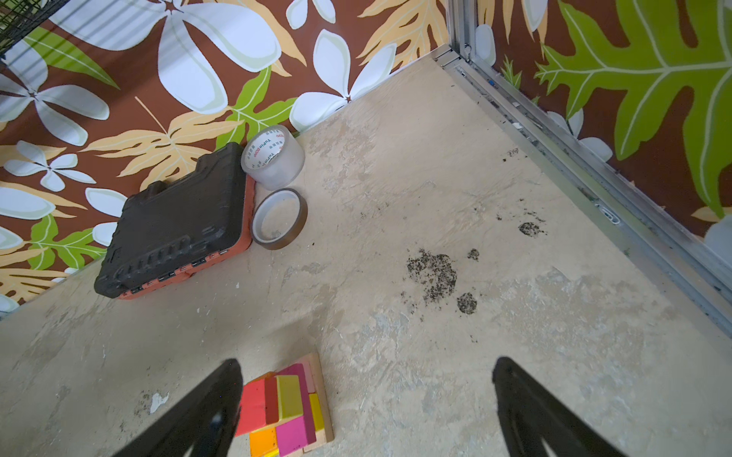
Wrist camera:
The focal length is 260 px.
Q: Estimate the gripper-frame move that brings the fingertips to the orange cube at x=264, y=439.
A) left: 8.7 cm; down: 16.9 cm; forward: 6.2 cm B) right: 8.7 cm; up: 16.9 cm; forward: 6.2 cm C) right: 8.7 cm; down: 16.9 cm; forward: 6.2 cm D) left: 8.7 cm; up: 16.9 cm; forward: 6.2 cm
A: A
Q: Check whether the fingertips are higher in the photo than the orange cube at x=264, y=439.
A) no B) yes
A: B
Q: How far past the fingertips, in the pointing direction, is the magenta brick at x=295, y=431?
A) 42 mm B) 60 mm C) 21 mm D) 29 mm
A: B
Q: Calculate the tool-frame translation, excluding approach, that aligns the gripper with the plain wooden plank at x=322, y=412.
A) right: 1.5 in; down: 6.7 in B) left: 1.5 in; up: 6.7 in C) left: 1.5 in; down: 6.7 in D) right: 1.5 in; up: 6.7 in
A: C
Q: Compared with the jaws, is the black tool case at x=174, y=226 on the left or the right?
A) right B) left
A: B
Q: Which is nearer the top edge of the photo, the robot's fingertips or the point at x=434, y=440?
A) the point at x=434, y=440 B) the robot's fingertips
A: B
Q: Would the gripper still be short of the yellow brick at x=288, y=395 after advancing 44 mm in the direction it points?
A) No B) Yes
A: B
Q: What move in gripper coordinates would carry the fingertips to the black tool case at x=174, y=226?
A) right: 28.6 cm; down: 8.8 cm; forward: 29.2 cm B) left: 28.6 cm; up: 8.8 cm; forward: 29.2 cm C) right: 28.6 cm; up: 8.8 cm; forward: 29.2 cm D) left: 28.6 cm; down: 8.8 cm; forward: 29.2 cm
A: D
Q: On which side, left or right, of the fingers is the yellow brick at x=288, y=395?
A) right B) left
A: B
